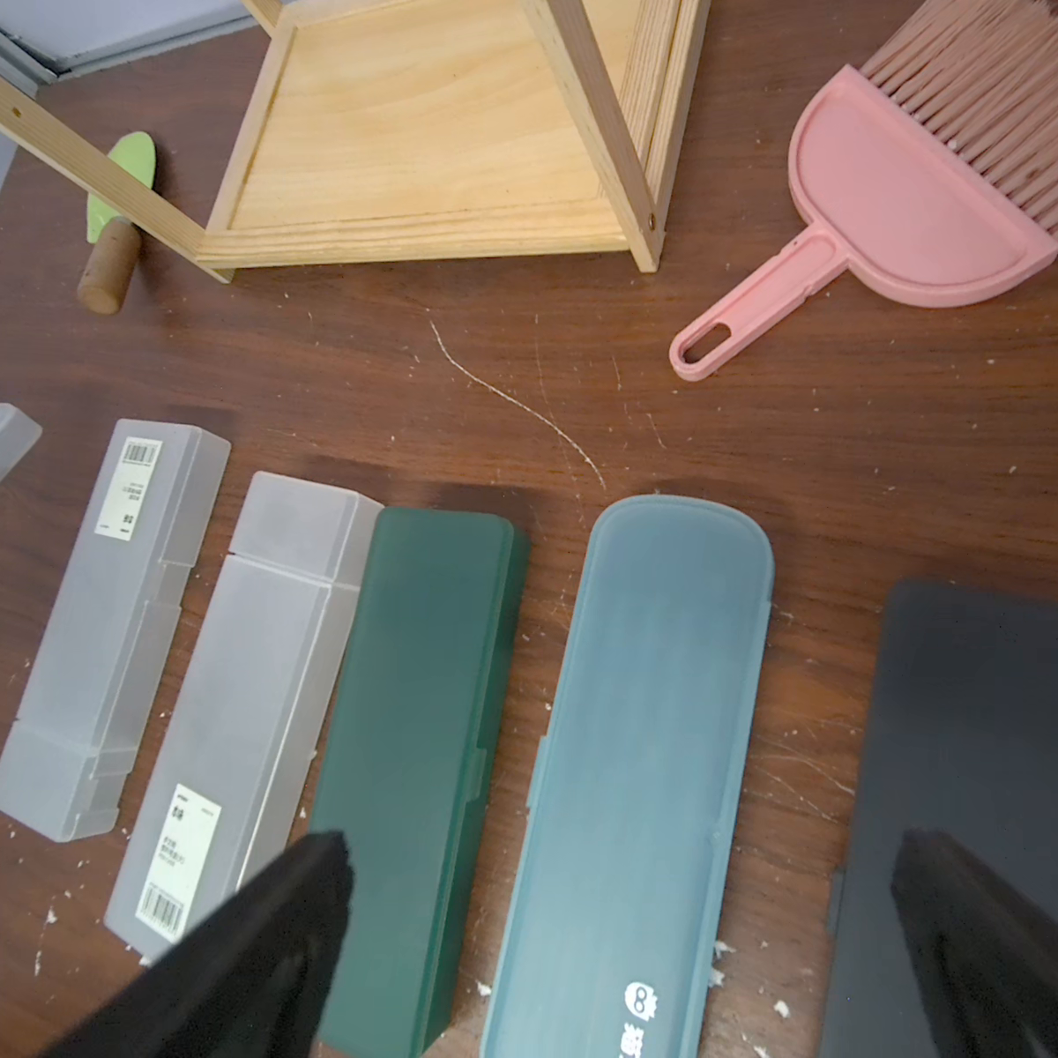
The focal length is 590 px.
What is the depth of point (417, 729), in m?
0.25
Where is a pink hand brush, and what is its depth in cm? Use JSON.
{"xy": [1003, 134], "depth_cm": 23.8}
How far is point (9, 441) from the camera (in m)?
0.30
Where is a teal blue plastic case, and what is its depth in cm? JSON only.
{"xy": [644, 747], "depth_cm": 22.2}
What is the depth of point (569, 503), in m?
0.28
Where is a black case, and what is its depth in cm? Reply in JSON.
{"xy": [997, 758], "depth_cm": 17.8}
